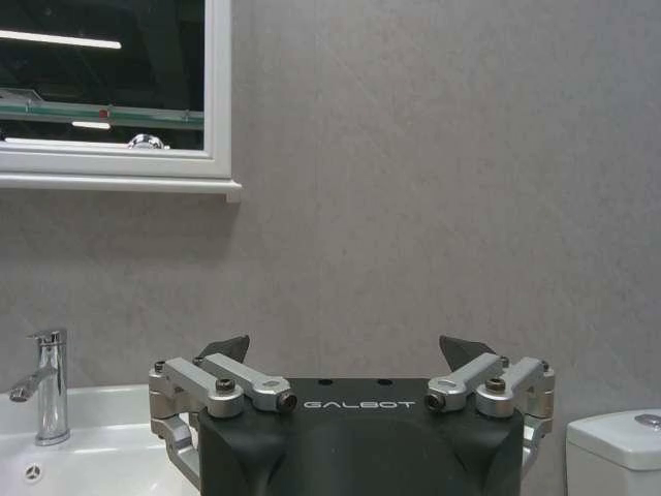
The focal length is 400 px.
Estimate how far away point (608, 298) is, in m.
1.019
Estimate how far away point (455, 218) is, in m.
0.953
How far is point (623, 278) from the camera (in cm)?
103.1
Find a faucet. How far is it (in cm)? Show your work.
Position in the image: (46, 379)
Opposite edges: (37, 333), (40, 446)
Size in pixels = √((40 − 37)² + (446 − 333)²) = 113 px
True size ≈ 19.2 cm
Depth = focal length × true size ÷ size in pixels = 400 × 19.2 ÷ 113 = 68.0 cm
